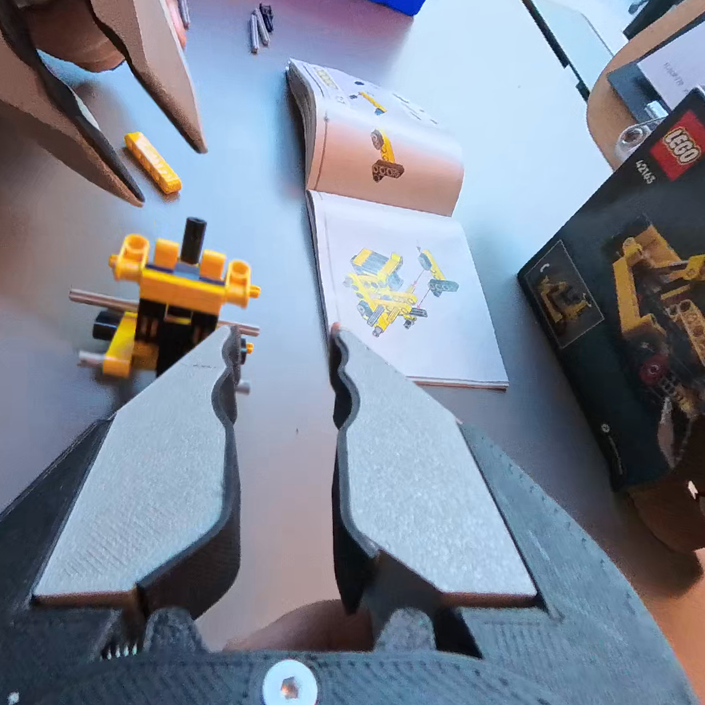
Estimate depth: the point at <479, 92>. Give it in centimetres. approximately 42.3 cm
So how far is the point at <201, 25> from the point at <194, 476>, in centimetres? approximately 34.1 cm
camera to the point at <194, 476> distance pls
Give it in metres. approximately 0.077 m
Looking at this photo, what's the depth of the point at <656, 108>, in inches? approximately 12.1 in
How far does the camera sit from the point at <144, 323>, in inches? approximately 5.5 in
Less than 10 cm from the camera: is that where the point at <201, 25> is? no
